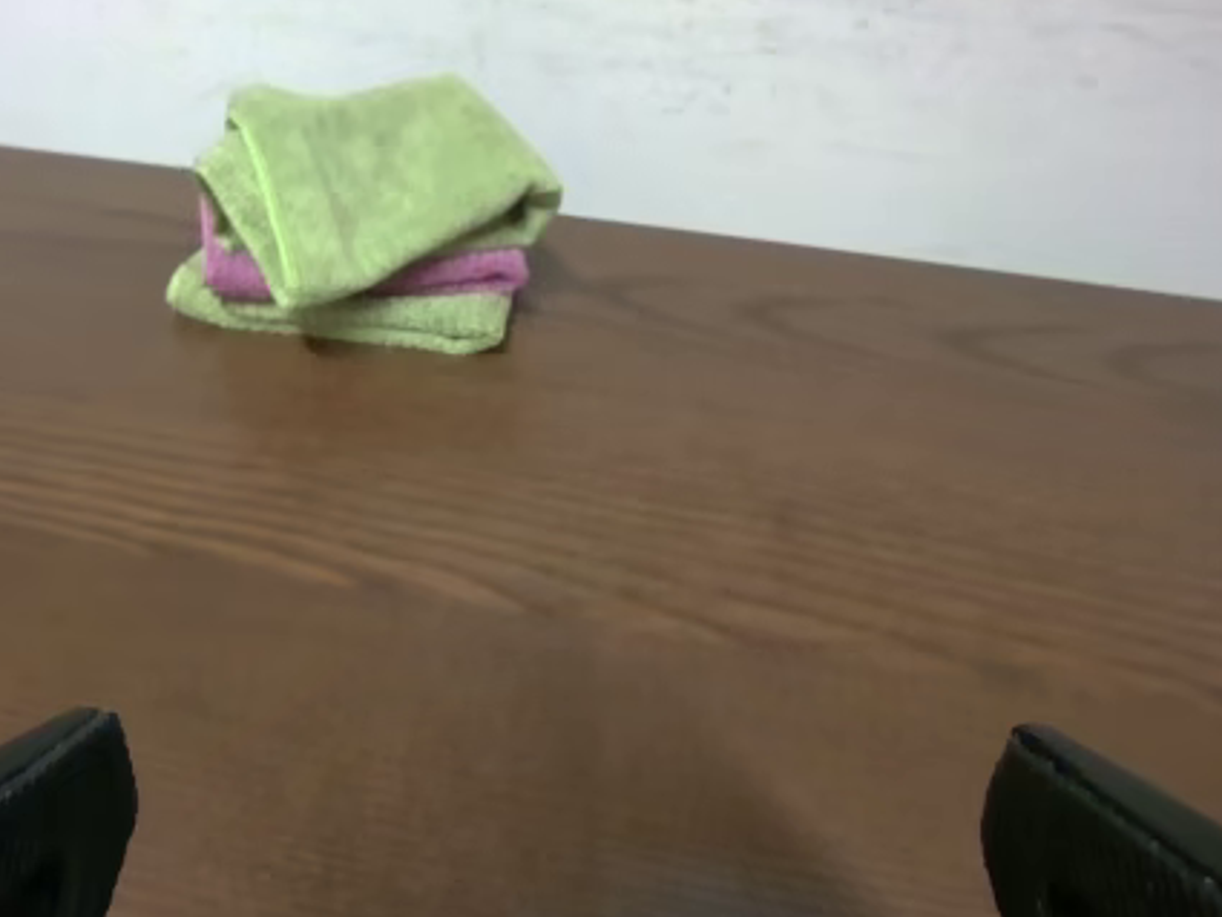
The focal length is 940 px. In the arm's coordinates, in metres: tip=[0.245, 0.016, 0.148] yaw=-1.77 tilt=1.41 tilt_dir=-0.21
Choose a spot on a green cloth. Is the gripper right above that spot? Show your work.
Green cloth: pixel (452, 323)
Where the gripper would land: below the image
Gap right in the image ~ -0.042 m
Gap up in the image ~ 0.348 m
Image right, in the arm's axes = (cos(yaw), sin(yaw)) = (cos(-1.77), sin(-1.77)) = (-0.198, -0.980)
Image up, in the arm's axes = (-sin(yaw), cos(yaw)) = (0.980, -0.198)
Move = gap right * image right + gap up * image up = -0.042 * (-0.198, -0.980) + 0.348 * (0.980, -0.198) = (0.349, -0.028) m
Goal = tip + move = (0.245, 0.016) + (0.349, -0.028) = (0.594, -0.012) m
Length of the move = sqrt(0.349**2 + (-0.028)**2) = 0.350 m
Lined up (within 0.02 m)? 0.350 >= 0.02, so no
